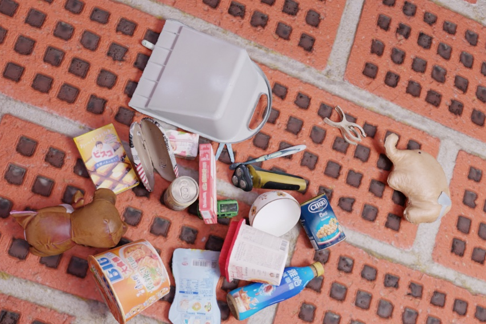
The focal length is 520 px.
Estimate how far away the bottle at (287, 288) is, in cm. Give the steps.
Edges: (229, 309), (322, 265)
Real size across the view ≈ 21.9 cm
Size in pixels = √((322 - 229)² + (309 - 265)²) = 103 px
Distance = focal length × real size / size in pixels = 520 × 21.9 / 103 = 110.6 cm
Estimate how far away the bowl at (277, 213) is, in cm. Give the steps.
Edges: (248, 213), (300, 213)
Real size across the view ≈ 11.2 cm
Size in pixels = 300 - 248 = 52 px
Distance = focal length × real size / size in pixels = 520 × 11.2 / 52 = 112.0 cm
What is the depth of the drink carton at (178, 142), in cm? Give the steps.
Edges: (167, 136), (199, 136)
Real size across the view ≈ 6.8 cm
Size in pixels = 199 - 167 = 32 px
Distance = focal length × real size / size in pixels = 520 × 6.8 / 32 = 110.5 cm
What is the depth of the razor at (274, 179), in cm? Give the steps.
Edges: (233, 173), (306, 191)
Real size across the view ≈ 16.6 cm
Size in pixels = √((306 - 233)² + (191 - 173)²) = 75 px
Distance = focal length × real size / size in pixels = 520 × 16.6 / 75 = 115.1 cm
